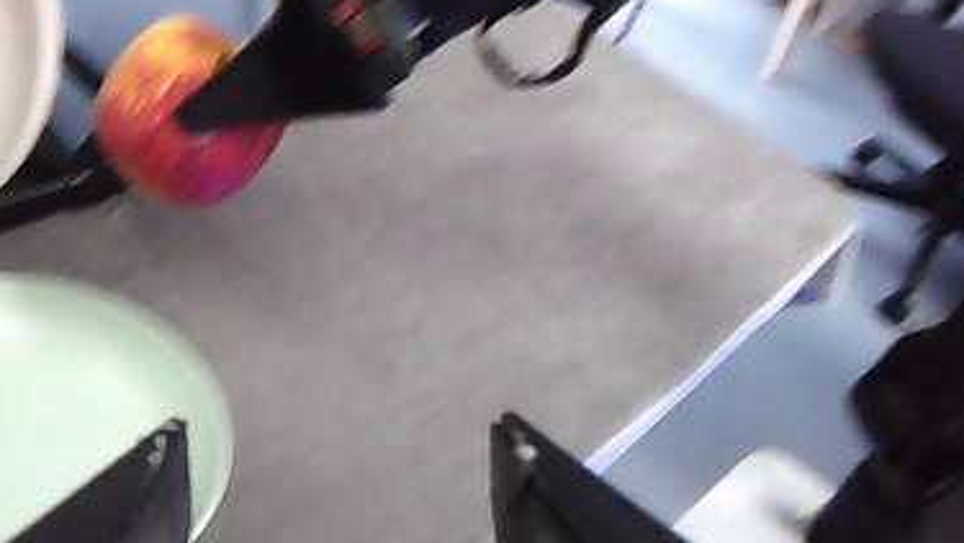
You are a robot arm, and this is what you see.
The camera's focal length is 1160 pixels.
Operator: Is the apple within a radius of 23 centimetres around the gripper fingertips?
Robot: No
